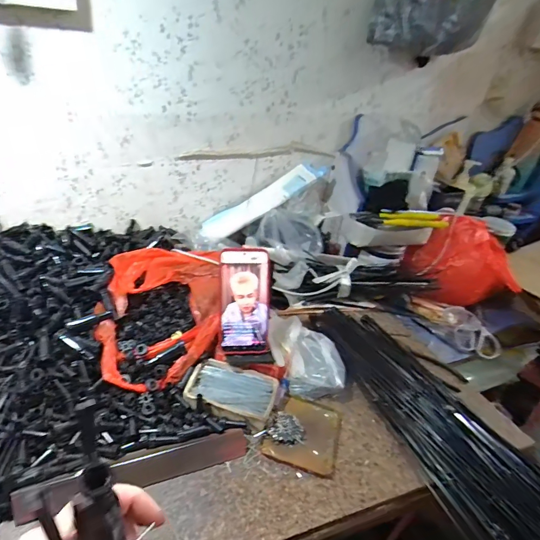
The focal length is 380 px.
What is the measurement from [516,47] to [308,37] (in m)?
0.669

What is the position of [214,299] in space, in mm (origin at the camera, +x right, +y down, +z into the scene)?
(-97, 52, 634)

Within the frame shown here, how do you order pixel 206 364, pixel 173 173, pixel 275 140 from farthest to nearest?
pixel 275 140 → pixel 173 173 → pixel 206 364

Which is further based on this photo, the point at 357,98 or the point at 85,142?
the point at 357,98

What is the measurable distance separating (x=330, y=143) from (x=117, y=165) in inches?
20.43

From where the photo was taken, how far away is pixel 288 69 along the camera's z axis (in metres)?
0.862

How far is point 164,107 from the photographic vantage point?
770mm

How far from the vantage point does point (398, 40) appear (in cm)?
87.9

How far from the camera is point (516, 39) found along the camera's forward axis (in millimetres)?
1174

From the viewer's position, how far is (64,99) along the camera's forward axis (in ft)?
2.216

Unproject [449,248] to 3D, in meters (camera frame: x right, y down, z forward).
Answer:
(0.410, -0.042, 0.962)

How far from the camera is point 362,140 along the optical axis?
40.79 inches

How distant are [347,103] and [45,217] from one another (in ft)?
2.385

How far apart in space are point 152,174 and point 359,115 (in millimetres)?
521

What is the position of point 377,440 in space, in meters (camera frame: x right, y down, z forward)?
(0.157, 0.257, 0.568)

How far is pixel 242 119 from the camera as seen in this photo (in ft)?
2.826

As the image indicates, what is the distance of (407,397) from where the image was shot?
0.630 m

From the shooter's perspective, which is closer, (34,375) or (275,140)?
(34,375)

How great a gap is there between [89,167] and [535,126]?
1.174 metres

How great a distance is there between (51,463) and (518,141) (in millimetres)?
1401

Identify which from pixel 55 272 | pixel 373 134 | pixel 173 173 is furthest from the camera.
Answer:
pixel 373 134

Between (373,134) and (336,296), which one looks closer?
(336,296)

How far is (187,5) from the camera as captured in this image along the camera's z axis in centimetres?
71.0
